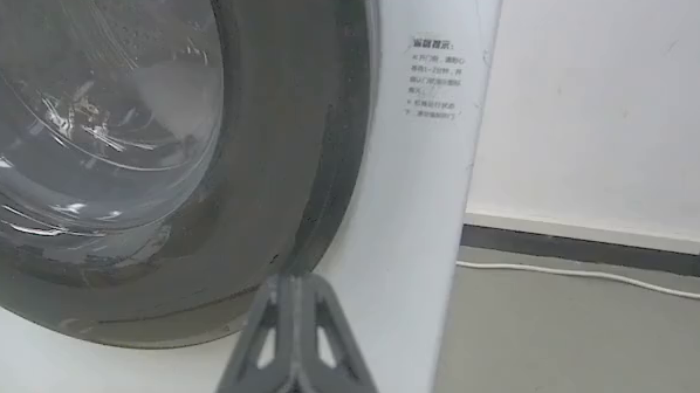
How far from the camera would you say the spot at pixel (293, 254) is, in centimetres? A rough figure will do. 37 centimetres
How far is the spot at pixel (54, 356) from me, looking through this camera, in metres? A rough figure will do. 0.57 metres
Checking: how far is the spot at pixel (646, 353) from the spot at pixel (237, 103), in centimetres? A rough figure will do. 73 centimetres
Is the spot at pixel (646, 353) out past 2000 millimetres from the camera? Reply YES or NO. NO
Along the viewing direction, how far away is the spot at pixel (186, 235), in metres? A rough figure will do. 0.40 metres
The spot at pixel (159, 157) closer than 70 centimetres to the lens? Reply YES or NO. YES
